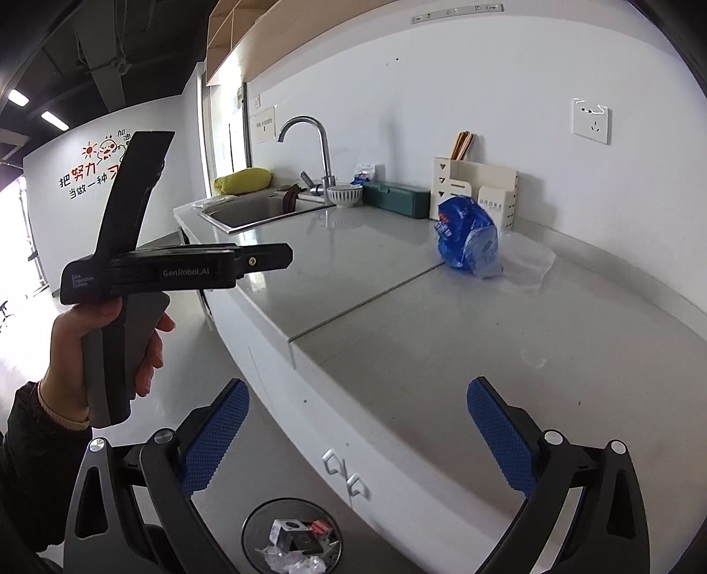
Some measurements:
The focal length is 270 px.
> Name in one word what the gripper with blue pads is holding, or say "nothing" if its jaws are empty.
Nothing
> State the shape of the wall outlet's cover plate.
Roughly square
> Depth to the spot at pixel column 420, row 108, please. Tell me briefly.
633 millimeters from the camera.
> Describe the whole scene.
A long, pale counter with a sink and a curved metal faucet runs along a white wall, with a blue plastic package, a green case and a white holder on top. On the left, a hand holds a black device, and a bin with trash in it sits on the floor below. The two jaws of a gripper with blue pads are visible in the foreground.
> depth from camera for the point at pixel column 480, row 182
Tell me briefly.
I'd estimate 563 millimeters.
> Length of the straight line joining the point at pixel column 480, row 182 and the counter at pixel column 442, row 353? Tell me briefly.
Best guess: 513 millimeters.
